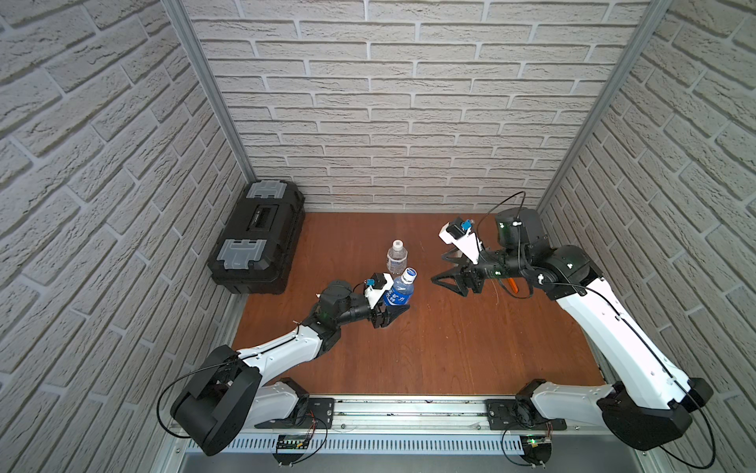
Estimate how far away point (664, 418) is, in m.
0.370
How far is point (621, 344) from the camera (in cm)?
40.2
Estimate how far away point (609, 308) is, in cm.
41.7
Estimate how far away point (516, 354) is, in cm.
85.9
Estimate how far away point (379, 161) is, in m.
1.080
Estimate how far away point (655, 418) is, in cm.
37.8
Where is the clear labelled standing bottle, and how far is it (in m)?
(397, 259), 0.871 m
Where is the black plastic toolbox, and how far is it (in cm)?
(254, 252), 87.0 cm
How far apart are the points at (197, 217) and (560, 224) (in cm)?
126.4
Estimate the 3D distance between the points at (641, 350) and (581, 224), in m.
0.709
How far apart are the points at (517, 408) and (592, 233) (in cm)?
61.8
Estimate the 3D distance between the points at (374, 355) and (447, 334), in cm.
23.7
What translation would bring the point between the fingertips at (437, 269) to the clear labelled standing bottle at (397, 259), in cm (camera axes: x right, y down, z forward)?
-8.2, -0.7, 23.1
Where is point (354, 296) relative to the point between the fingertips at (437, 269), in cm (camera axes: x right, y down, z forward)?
-18.4, 5.9, -0.4
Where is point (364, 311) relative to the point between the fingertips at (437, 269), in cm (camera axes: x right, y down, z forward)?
-17.0, 11.1, 6.4
